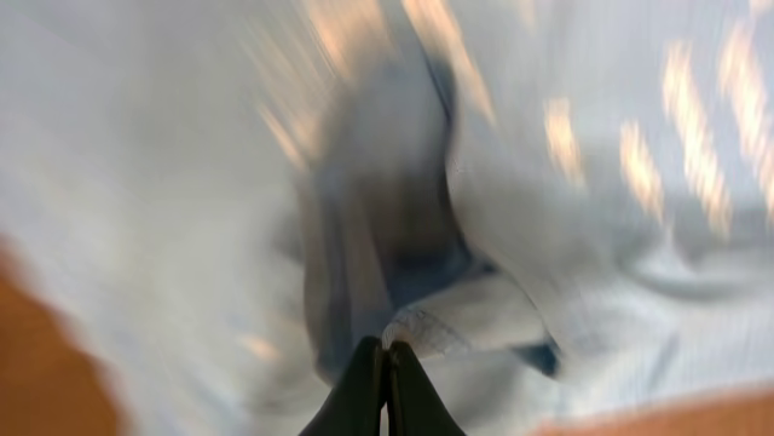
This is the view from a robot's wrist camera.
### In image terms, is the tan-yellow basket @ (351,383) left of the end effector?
not found

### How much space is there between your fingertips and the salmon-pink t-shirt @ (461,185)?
can't see any salmon-pink t-shirt

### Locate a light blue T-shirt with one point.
(569,242)

